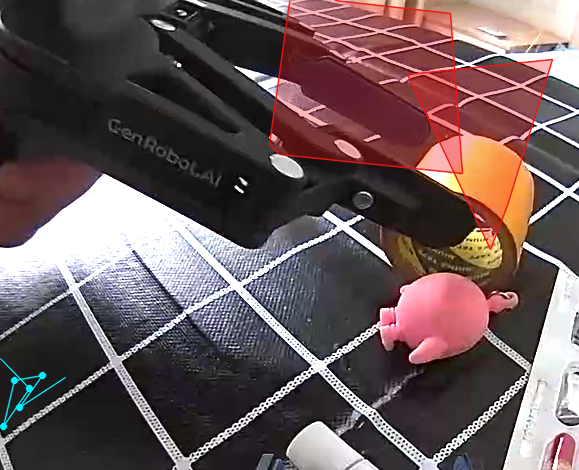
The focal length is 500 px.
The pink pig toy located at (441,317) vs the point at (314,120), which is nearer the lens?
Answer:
The pink pig toy located at (441,317).
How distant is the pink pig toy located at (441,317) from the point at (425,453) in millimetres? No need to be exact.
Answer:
Straight line: 40 millimeters.
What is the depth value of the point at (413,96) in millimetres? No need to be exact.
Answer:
302 millimeters, roughly.
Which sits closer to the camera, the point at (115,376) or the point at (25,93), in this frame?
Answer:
Should be the point at (25,93).
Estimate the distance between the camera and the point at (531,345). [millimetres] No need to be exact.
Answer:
The camera is 151 millimeters from the point at (531,345).
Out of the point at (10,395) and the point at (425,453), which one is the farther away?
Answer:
The point at (10,395), I'd say.
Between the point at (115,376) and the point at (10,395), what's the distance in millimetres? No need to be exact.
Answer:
~44 millimeters
